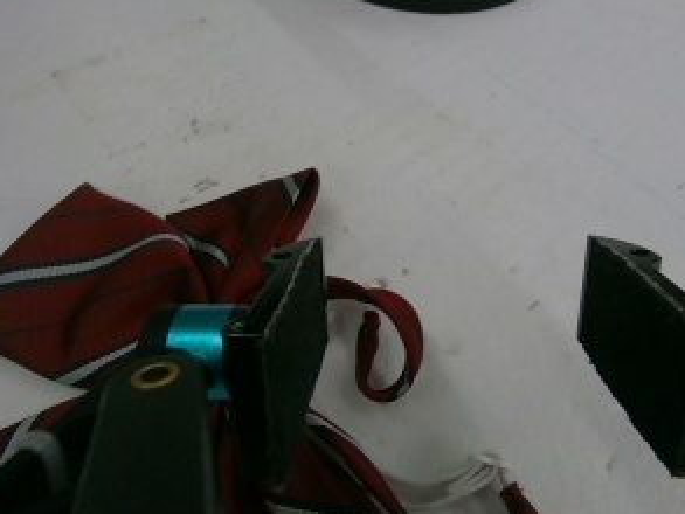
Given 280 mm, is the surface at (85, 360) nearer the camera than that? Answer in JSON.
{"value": true}
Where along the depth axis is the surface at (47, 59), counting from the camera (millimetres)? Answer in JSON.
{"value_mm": 244}
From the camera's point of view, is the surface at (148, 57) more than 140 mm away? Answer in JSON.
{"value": true}
